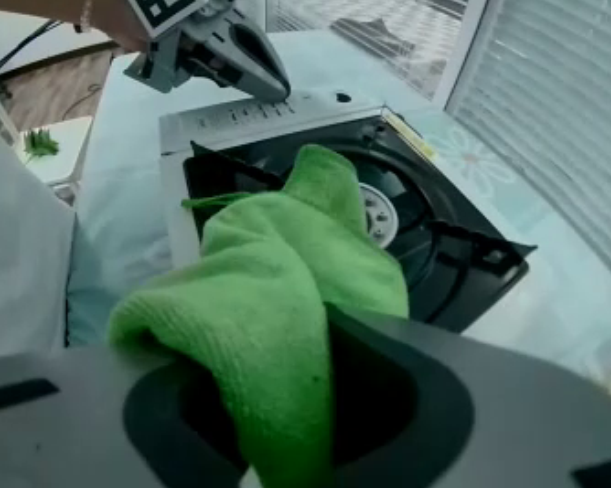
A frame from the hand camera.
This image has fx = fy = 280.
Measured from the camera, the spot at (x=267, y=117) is 10.2 inches away.
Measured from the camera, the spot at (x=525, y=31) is 10.4 inches away.
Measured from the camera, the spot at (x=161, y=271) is 10.2 inches away.
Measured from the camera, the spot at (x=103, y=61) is 82.9 inches away.
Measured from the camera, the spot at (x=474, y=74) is 14.9 inches away.
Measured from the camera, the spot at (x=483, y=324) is 6.7 inches away.
